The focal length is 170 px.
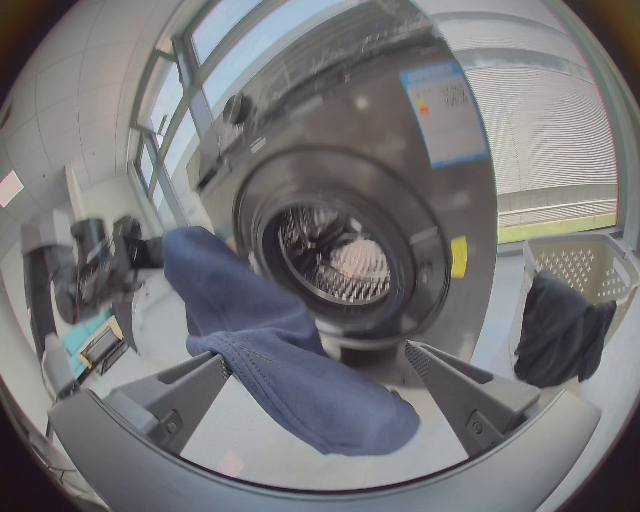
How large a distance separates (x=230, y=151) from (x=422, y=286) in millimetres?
398

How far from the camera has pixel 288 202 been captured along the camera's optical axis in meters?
0.277

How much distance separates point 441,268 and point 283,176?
278 mm

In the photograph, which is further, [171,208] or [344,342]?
[171,208]

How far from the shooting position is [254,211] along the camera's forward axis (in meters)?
0.338

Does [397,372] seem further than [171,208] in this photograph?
No

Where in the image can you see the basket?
(580, 260)

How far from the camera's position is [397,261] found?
0.799ft

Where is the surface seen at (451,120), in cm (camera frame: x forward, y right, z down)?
(12.1, 13.4, -13.8)

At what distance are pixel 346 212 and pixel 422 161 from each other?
4.62 inches

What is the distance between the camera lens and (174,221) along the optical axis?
2.120 meters

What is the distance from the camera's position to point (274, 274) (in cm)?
42.8

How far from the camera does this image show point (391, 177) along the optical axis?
187 mm

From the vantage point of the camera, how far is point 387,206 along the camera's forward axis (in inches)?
8.36

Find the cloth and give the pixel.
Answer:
(267, 333)

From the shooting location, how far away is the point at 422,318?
270mm

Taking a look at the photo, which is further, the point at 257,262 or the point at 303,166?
the point at 257,262

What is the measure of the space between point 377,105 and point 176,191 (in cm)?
290.0

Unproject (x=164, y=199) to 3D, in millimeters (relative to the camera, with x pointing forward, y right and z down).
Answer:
(1942, -2281, -832)
